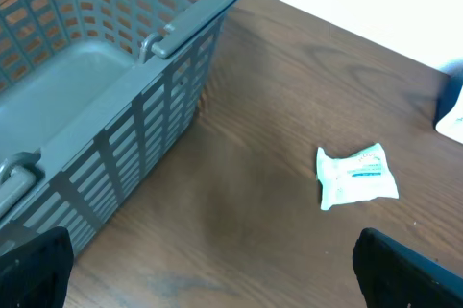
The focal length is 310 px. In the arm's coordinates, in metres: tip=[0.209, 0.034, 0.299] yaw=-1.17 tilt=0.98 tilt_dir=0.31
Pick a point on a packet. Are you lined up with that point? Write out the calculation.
Packet: at (356, 178)
Where the gripper would land if lowered vertically: (175, 294)
Error right in the picture ≈ 0.240 m
Error up in the picture ≈ 0.144 m
Picture right, in the arm's axes = (cos(yaw), sin(yaw)) = (cos(-1.17), sin(-1.17)) = (0.390, -0.921)
Picture up, in the arm's axes = (-sin(yaw), cos(yaw)) = (0.921, 0.390)
Move = error right × picture right + error up × picture up = 0.240 × (0.390, -0.921) + 0.144 × (0.921, 0.390) = (0.226, -0.165) m
Target = tip + move = (0.209, 0.034) + (0.226, -0.165) = (0.435, -0.131) m
Distance to move = √(0.226² + (-0.165)²) = 0.280 m
Lined up (within 0.02 m)? 0.280 ≥ 0.02, so no
